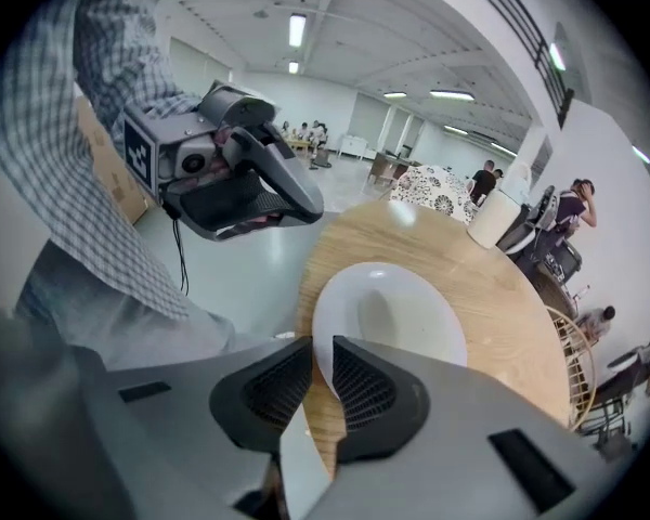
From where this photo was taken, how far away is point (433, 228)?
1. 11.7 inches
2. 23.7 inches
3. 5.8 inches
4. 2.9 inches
1. 11.7 inches
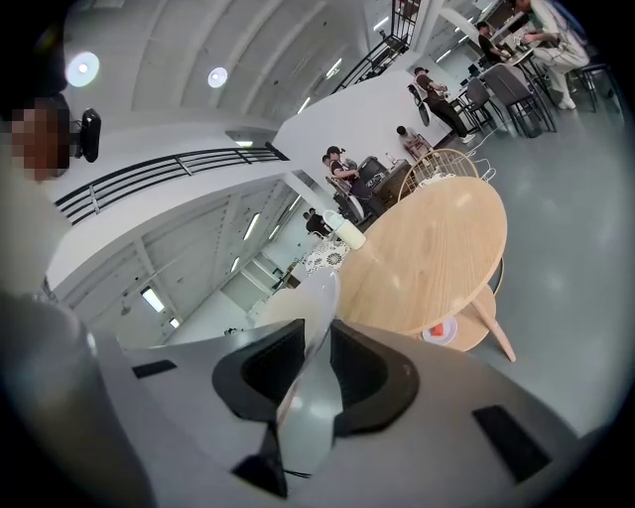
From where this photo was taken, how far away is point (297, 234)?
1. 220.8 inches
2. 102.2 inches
1. 220.8 inches
